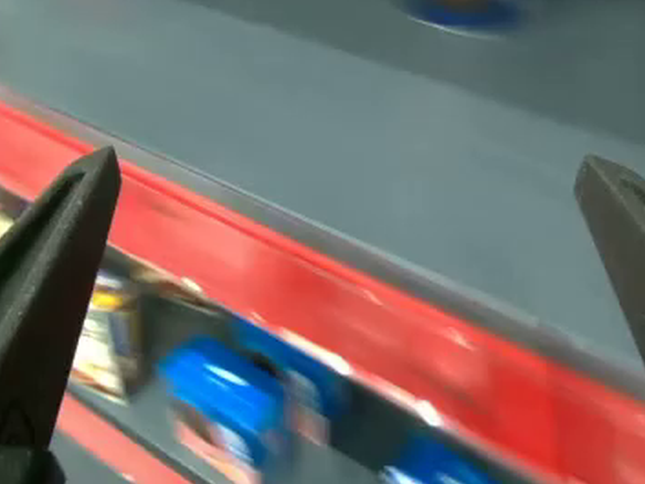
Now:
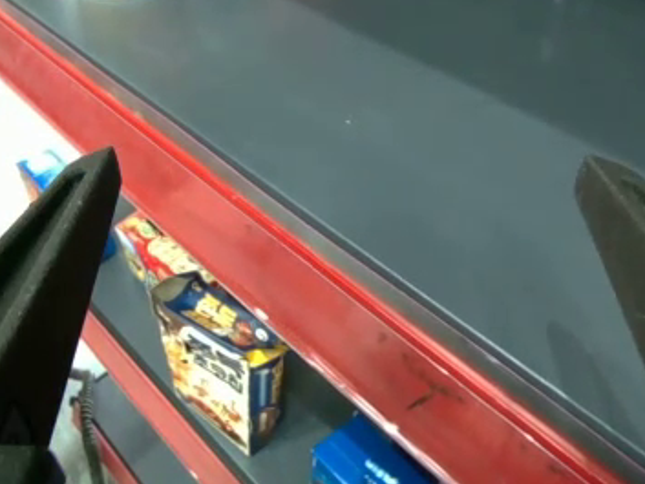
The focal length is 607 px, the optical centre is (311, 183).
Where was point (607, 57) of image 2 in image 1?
out of view
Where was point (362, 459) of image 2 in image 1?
[210, 369]
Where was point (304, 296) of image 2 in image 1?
hidden
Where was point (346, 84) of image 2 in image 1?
[116, 24]
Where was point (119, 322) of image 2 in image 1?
out of view
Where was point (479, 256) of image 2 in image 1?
[217, 133]
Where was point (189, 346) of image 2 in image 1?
hidden
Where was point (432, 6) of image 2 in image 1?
out of view
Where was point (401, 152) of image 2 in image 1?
[159, 68]
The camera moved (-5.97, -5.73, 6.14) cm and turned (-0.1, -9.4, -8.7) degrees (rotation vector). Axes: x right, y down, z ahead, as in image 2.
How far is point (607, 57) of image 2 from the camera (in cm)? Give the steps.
Match in image 1: out of view, so can't triangulate
Depth by eye ≈ 34.0 cm
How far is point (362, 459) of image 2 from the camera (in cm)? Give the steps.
Match in image 1: (210, 369)
Lens distortion: small
With the camera's turn undone = (210, 369) rotated by (0.1, 9.4, 8.7) degrees = (284, 355)
Disparity in y = 355 - 459 = -104 px
Pixels from centre = 355 - 183 = 172 px
Depth = (focal length * move down - pixels from centre * move ahead) / disparity = (607 * (-5.73) - 172 * 6.14) / (-104) = (-3478.11 - 1056.08) / (-104) = -4534.19 / (-104) = 43.6 cm
